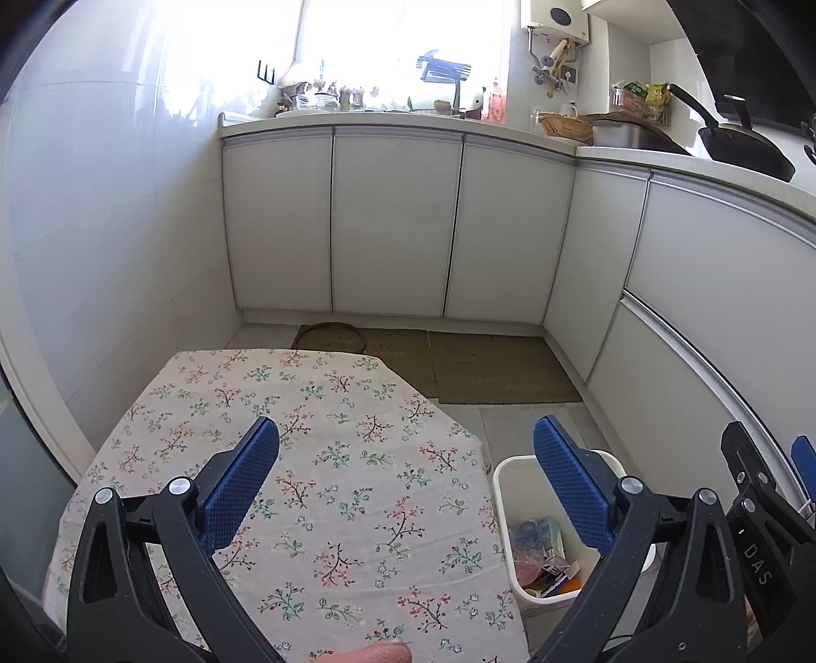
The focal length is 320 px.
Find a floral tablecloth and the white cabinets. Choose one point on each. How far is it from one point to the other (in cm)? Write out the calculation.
Floral tablecloth: at (327, 459), depth ≈ 39.4 cm
White cabinets: at (398, 225), depth ≈ 97.0 cm
Difference across the image ≈ 52.4 cm
Depth difference = 97.0 − 39.4 = 57.6 cm
Total distance = √(difference across the image² + depth difference²) = √(52.4² + 57.6²) = 77.9 cm
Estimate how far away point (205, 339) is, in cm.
89.3
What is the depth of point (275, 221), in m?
0.94
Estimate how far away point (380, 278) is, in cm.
106.7
